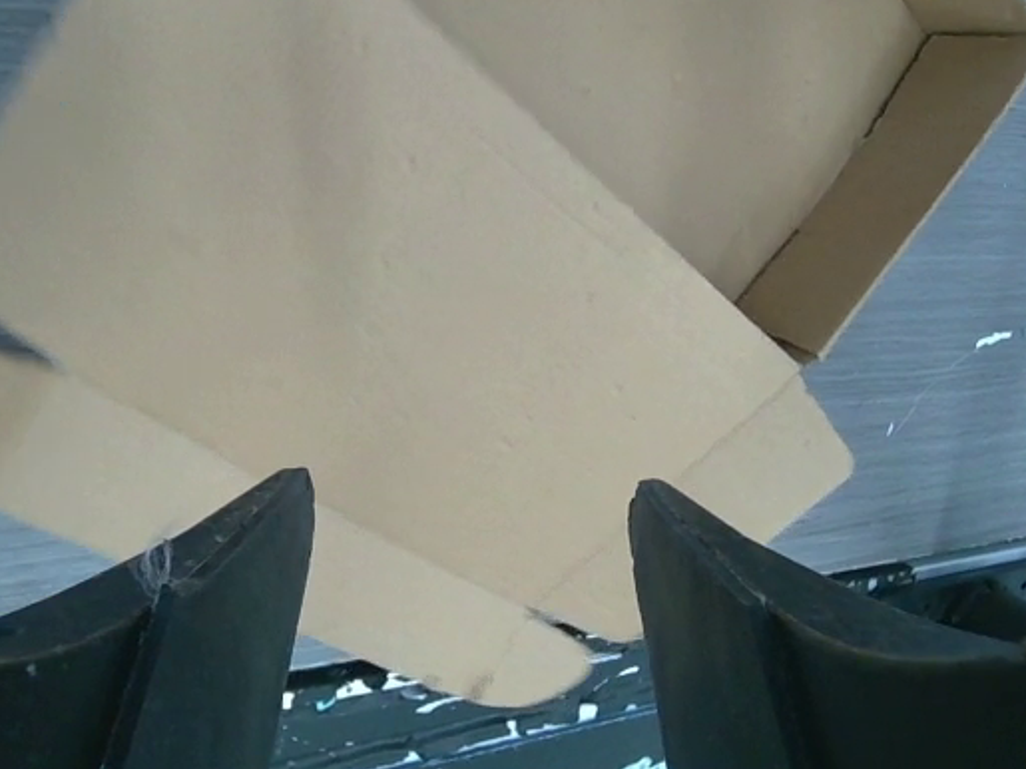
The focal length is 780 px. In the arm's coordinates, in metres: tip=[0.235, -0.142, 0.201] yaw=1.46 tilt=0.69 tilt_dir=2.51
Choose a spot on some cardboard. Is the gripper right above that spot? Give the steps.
Cardboard: at (16, 433)
Spot straight below the gripper: (291, 305)
Offset right in the picture ~ -0.105 m
Offset up in the picture ~ -0.043 m
Picture right, in the arm's axes = (cos(yaw), sin(yaw)) = (cos(1.46), sin(1.46)) = (0.111, 0.994)
Picture up, in the arm's axes = (-sin(yaw), cos(yaw)) = (-0.994, 0.111)
Move = offset right * picture right + offset up * picture up = -0.105 * (0.111, 0.994) + (-0.043) * (-0.994, 0.111) = (0.031, -0.109) m
Target = tip + move = (0.235, -0.142) + (0.031, -0.109) = (0.266, -0.251) m
Distance to move = sqrt(0.031**2 + (-0.109)**2) = 0.113 m
Lined up (within 0.02 m)? 0.113 >= 0.02, so no
